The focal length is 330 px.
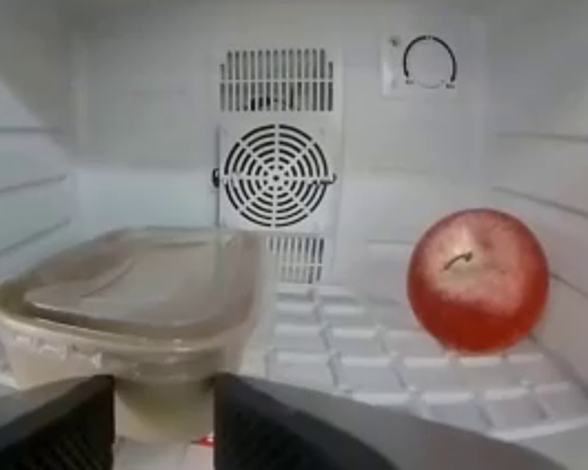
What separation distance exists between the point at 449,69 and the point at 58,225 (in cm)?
33.9

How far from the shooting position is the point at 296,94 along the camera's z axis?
25.4 cm

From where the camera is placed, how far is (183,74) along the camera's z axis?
0.240 meters

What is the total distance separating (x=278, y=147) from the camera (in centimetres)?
25.4

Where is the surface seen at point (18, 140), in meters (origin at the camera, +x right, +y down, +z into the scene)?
(-0.178, -0.064, 0.166)

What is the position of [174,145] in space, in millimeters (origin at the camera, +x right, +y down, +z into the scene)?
(-94, -74, 254)

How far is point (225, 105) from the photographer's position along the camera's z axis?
25.0cm

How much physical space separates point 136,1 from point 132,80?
0.212ft

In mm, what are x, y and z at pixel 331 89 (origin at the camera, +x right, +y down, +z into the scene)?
(33, -110, 256)

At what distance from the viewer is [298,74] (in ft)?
0.822

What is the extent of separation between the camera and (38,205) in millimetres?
195

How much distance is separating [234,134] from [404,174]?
0.455ft

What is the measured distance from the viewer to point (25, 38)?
6.04 inches

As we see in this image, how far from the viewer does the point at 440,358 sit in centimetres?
20.0

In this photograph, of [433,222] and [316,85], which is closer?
[316,85]

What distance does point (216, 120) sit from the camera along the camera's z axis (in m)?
0.253

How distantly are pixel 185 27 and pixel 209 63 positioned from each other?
3.6 centimetres

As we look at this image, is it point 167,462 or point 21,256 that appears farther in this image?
point 167,462

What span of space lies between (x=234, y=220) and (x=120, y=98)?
0.140 m

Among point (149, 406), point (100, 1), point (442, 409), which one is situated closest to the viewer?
point (149, 406)

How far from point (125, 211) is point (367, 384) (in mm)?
225

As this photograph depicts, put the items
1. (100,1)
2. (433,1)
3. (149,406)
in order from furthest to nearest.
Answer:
(433,1)
(100,1)
(149,406)

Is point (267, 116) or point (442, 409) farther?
point (267, 116)
